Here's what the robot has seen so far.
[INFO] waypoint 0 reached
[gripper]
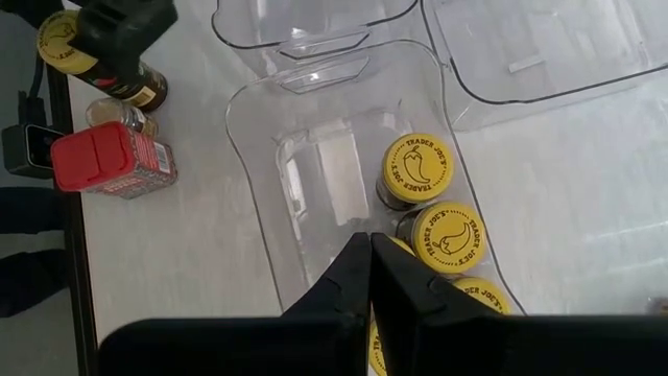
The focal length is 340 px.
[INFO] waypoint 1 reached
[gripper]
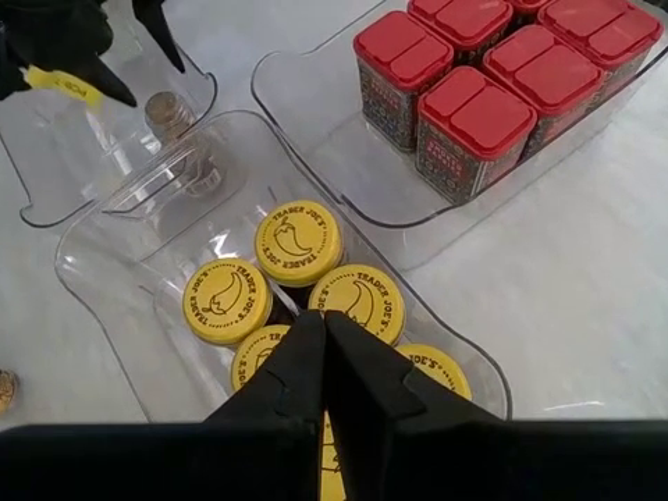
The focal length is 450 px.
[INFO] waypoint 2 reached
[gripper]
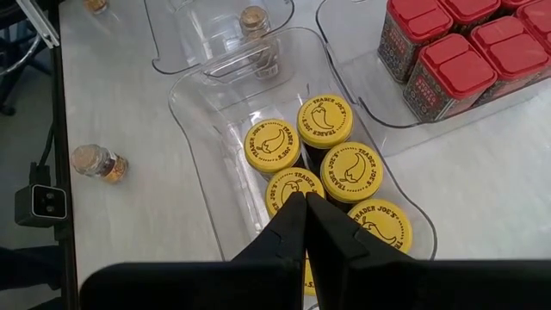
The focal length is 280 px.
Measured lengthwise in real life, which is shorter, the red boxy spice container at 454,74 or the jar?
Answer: the jar
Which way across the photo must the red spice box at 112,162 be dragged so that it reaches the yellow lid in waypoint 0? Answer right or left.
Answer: right
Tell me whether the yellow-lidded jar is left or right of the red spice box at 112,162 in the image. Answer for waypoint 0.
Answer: right
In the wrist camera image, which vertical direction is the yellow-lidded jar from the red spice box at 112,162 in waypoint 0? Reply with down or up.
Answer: down
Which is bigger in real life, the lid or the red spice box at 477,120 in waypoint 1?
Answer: the red spice box
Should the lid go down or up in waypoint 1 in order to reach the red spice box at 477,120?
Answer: up
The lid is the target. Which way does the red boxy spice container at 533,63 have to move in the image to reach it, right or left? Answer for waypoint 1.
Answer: left
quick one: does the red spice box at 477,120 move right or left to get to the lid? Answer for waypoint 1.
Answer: left
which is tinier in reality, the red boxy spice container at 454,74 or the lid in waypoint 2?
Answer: the lid
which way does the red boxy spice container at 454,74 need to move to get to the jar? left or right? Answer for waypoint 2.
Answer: left
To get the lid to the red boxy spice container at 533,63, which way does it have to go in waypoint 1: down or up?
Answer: up
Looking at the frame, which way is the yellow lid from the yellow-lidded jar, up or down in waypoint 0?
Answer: up
